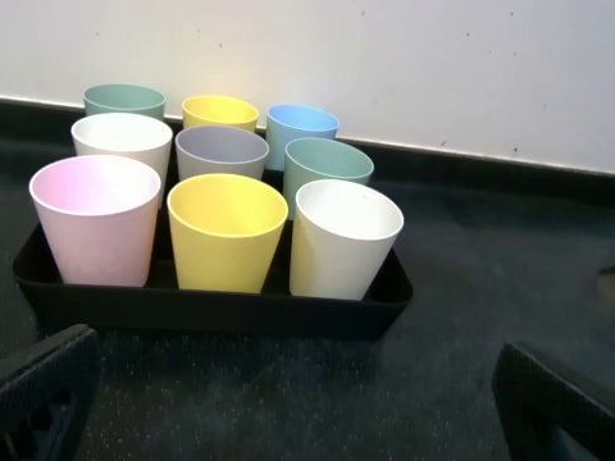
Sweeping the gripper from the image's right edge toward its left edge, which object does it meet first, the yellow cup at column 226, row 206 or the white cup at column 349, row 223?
the white cup
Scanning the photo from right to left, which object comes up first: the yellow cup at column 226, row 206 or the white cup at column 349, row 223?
the white cup
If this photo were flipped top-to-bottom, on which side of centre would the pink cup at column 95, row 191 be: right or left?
left
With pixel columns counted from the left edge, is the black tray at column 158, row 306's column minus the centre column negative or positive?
negative
